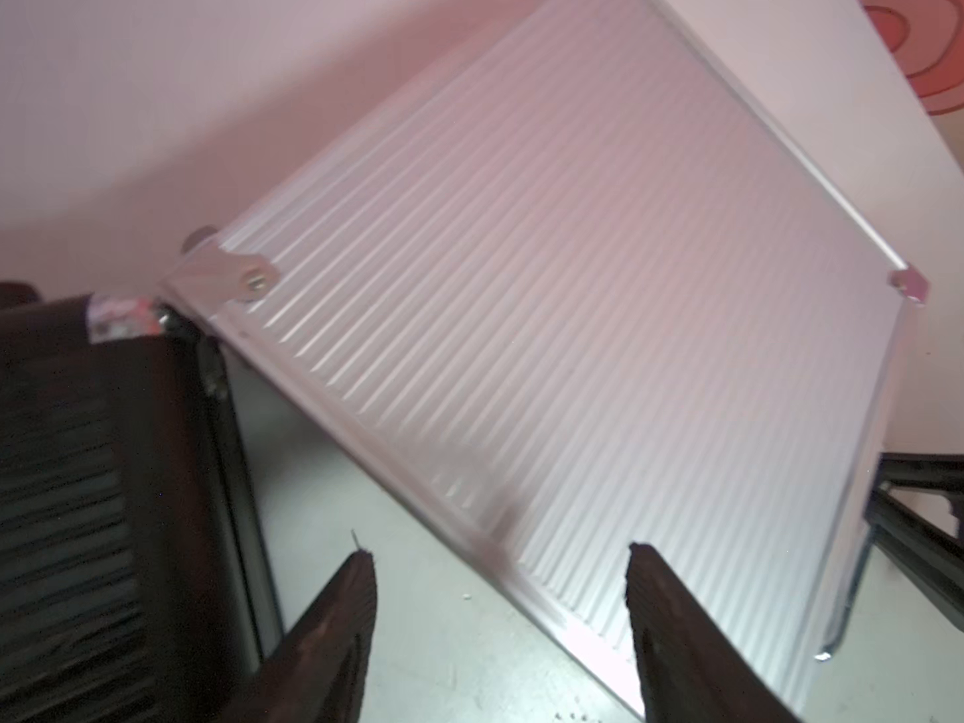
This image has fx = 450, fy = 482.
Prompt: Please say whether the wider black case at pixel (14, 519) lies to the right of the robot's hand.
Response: no

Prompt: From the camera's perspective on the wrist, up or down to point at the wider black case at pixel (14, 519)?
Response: up

